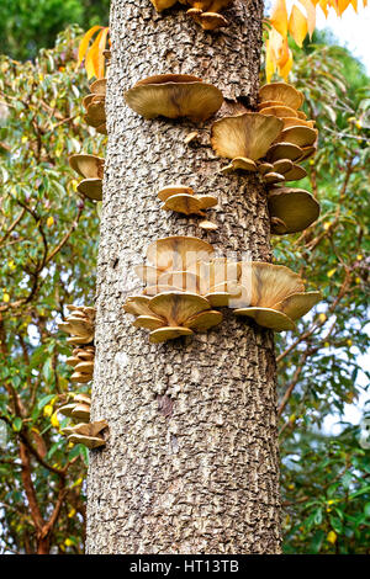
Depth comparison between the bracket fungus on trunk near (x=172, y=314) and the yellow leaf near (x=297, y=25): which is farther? yellow leaf
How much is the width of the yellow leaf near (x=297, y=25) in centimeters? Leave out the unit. 3
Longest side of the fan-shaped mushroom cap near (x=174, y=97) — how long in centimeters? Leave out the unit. 14
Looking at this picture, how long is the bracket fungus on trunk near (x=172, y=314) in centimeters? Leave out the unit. 13
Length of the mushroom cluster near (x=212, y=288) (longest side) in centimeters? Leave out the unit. 25
